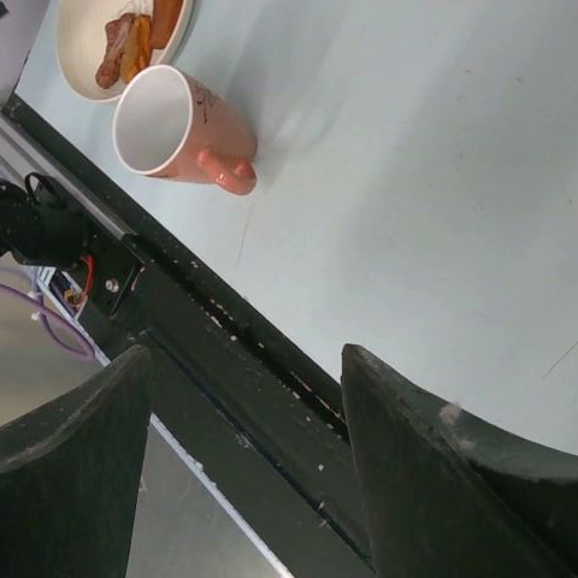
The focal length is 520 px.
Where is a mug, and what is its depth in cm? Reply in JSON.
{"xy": [186, 141], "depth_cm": 36.4}
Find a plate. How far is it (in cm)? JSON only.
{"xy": [89, 41], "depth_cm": 57.3}
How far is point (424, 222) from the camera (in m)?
0.368
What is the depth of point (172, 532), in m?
0.489
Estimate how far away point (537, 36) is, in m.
0.329
